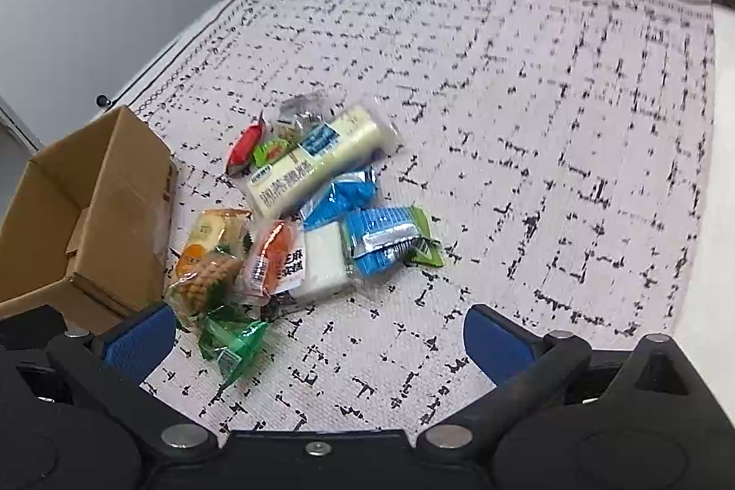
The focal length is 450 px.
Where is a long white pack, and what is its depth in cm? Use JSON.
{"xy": [318, 163], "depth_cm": 32.8}
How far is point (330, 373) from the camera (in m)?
0.249
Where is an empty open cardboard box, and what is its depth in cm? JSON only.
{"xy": [88, 223], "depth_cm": 28.3}
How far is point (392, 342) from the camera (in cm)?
24.8
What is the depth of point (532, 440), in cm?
5.1
